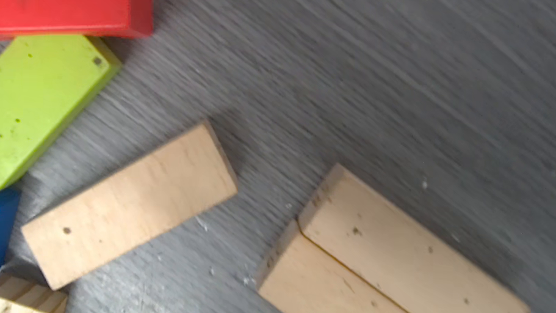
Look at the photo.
**Is the pixel column number of the lime green block at (x=49, y=74) higher than that of the image's centre column?**
no

**Would the lime green block at (x=49, y=74) be cut away before the middle if you cropped the photo bit by bit from its left side?**
yes

